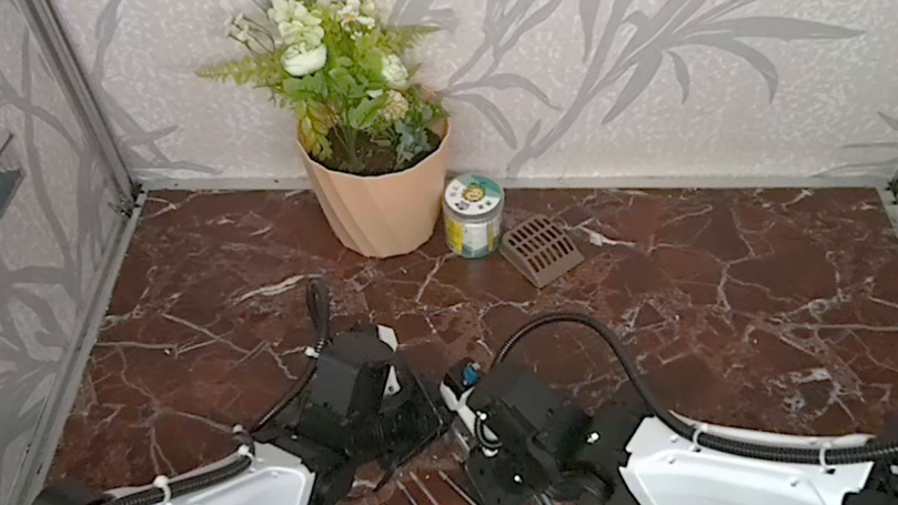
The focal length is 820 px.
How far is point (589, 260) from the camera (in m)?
1.144
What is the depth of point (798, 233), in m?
1.180
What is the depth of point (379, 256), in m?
1.136
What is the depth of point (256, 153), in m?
1.237
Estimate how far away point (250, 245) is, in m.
1.163
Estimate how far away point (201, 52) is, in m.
1.095
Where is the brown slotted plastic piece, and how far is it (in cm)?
(541, 250), 112.4 cm
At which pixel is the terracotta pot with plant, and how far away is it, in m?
(373, 142), 1.059 m
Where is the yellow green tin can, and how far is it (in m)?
(473, 204), 1.089 m
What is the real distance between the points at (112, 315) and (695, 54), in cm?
85.6
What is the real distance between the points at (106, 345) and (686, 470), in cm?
79.2
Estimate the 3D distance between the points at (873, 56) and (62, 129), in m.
1.103
